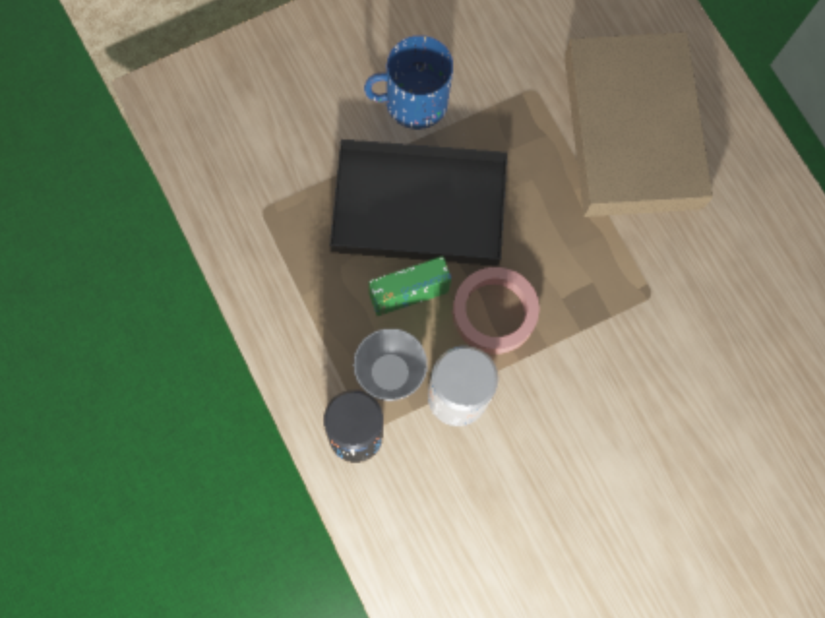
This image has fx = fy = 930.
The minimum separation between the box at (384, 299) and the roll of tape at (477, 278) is 11mm.
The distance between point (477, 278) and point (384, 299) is 126mm.
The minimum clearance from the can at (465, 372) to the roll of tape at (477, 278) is 28mm.
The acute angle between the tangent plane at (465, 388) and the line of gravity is 90 deg.
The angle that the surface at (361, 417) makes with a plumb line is 90 deg.
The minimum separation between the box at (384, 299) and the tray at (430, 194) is 13mm.
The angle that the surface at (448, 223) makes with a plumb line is 90 deg.
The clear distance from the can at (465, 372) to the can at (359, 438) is 64mm.
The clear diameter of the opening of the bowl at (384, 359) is 84mm.
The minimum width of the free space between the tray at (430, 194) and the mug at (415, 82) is 36mm.
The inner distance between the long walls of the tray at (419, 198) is 141mm.
